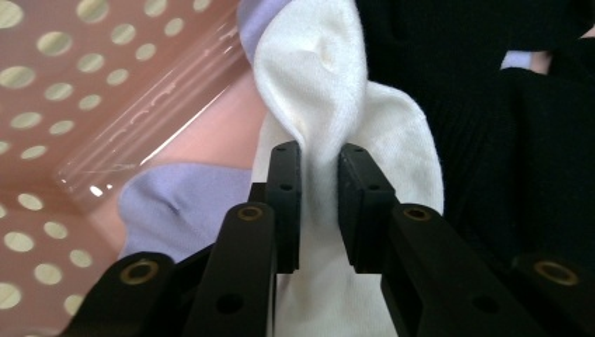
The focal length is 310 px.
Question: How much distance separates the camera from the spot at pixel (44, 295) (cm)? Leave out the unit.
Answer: 10.0

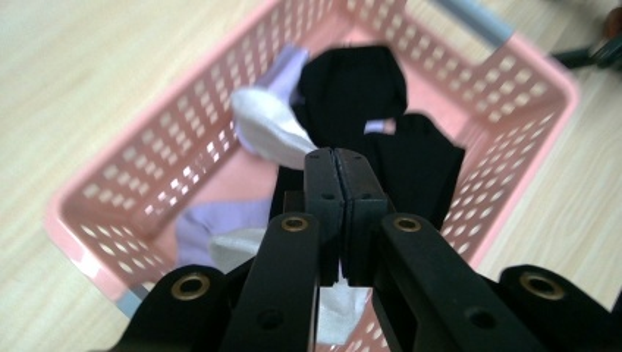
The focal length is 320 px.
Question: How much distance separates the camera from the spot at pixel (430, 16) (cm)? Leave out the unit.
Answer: 32.8

